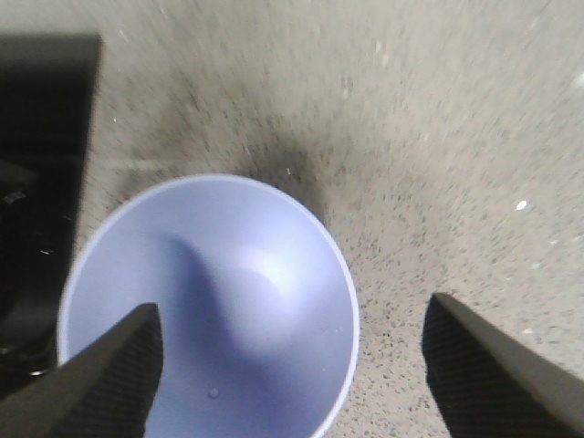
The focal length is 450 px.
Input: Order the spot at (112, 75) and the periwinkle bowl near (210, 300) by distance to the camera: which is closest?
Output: periwinkle bowl near (210, 300)
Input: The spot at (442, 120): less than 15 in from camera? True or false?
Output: true
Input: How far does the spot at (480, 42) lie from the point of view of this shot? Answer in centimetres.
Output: 31.4
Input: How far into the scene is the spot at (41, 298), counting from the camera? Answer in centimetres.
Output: 29.9
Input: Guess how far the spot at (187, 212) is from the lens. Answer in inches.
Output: 9.9
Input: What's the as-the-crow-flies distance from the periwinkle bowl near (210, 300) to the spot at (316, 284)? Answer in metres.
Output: 0.071
